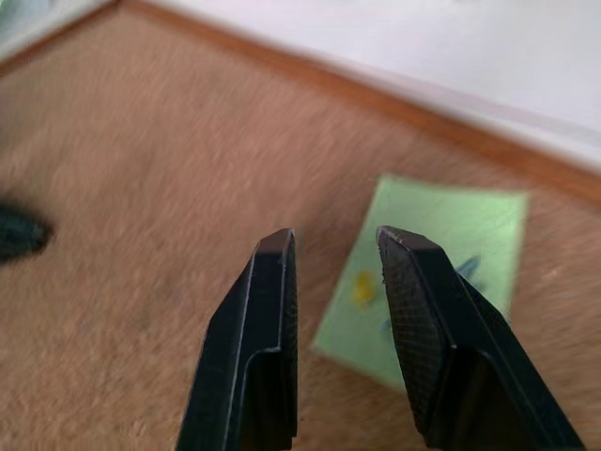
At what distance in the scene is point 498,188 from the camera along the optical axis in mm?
148

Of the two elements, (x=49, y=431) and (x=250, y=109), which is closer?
(x=49, y=431)

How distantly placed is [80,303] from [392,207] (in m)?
0.128

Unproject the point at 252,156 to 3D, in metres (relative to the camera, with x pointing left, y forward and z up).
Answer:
(0.020, 0.176, 0.033)

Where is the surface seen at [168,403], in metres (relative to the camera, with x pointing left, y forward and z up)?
(0.041, 0.118, -0.057)

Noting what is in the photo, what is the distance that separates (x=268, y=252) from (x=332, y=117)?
122 millimetres

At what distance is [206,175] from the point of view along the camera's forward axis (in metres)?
0.173

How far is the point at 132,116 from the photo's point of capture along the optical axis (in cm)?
20.7

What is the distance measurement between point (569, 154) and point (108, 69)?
0.867 feet

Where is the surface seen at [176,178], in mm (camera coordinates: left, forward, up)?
(56, 174, 22)

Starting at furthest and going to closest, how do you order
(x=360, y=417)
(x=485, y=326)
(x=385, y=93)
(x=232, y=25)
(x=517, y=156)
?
(x=232, y=25)
(x=385, y=93)
(x=517, y=156)
(x=360, y=417)
(x=485, y=326)

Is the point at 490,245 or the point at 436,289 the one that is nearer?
the point at 436,289

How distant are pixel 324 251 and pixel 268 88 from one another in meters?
0.110

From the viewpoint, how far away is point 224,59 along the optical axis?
0.749 feet

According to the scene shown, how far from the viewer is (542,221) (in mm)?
137

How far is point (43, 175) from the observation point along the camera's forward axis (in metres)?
0.188

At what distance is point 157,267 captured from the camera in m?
0.148

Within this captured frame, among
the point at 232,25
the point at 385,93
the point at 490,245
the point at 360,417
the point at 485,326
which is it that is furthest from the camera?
the point at 232,25

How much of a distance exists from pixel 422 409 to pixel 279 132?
0.144 m

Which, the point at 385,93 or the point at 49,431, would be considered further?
the point at 385,93

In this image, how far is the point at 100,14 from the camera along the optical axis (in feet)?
0.922

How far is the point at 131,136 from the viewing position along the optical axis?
0.196m

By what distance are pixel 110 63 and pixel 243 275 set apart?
0.234 meters
